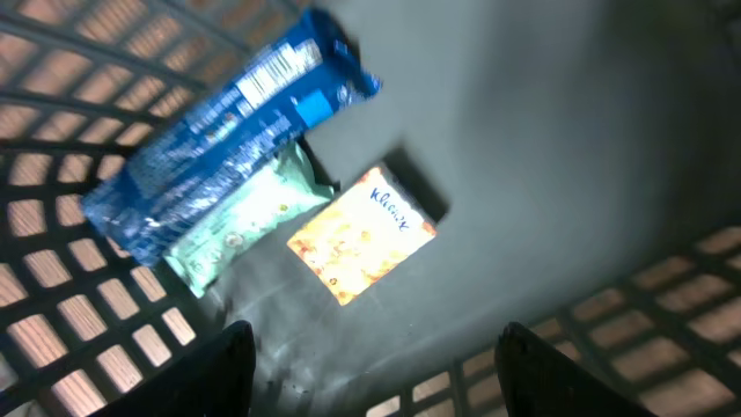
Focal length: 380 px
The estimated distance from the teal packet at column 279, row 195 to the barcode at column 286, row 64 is 73mm.
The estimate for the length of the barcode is 44mm.
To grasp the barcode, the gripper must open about 19mm.
